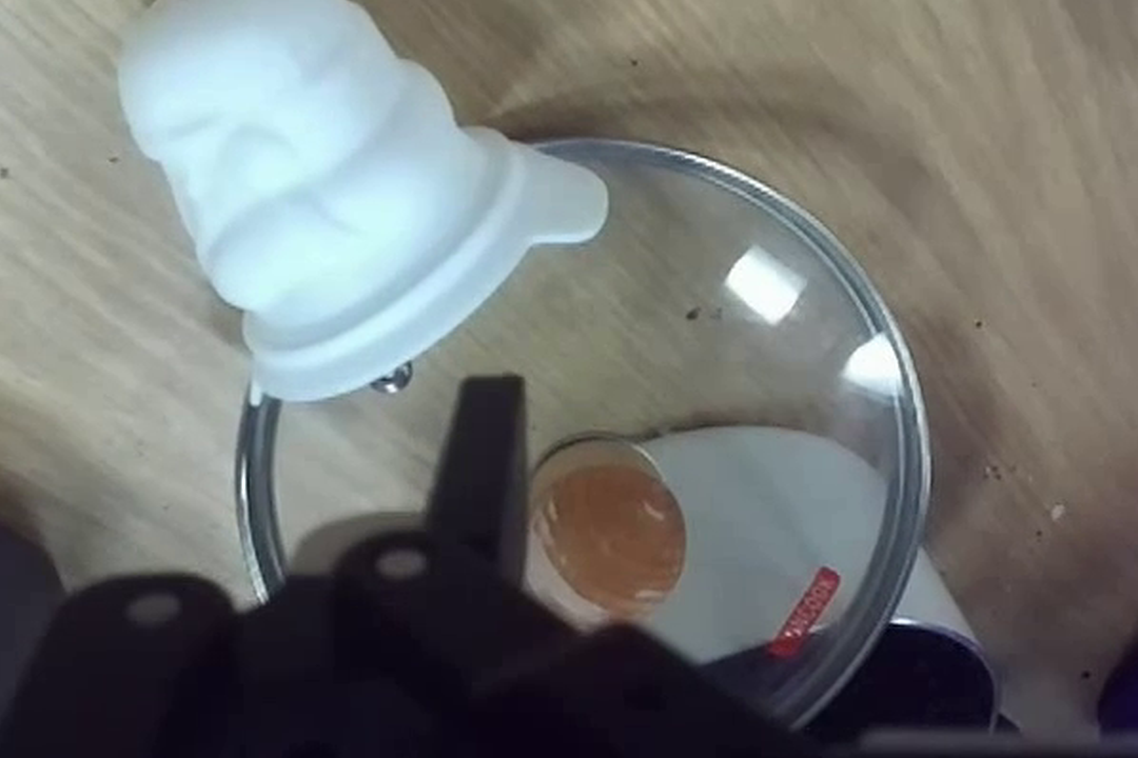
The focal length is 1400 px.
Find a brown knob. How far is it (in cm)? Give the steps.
Pixel: (611, 534)
Edge pixels: (562, 445), (656, 602)
Size in pixels = sqrt((656 - 562)**2 + (602 - 445)**2) = 183 px
Real size ~ 4.1 cm
Depth = focal length * real size / size in pixels = 1400 * 4.1 / 183 = 31.4 cm
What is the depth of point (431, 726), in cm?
10.6
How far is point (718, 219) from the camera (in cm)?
37.2
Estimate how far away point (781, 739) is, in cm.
8.8
